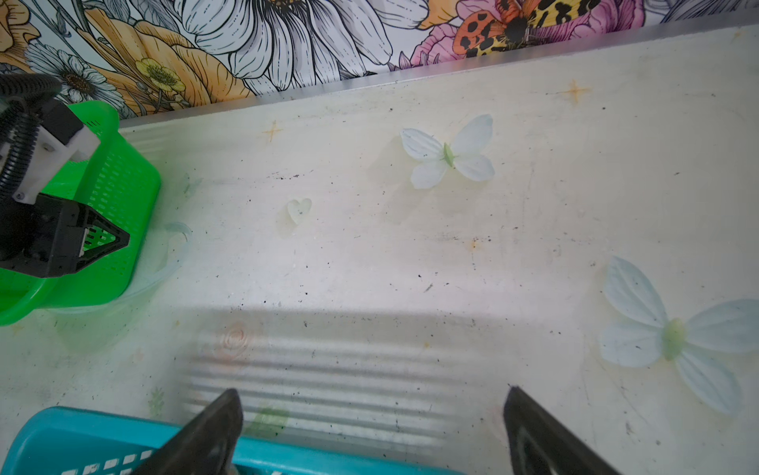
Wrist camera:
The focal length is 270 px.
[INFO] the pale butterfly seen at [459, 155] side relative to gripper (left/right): right
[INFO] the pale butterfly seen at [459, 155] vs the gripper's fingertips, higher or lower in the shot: higher
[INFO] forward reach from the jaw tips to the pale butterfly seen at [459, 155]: 24.8 centimeters
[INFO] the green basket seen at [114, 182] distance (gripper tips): 42.9 centimeters
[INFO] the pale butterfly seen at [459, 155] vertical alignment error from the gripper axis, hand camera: 4.3 centimeters up
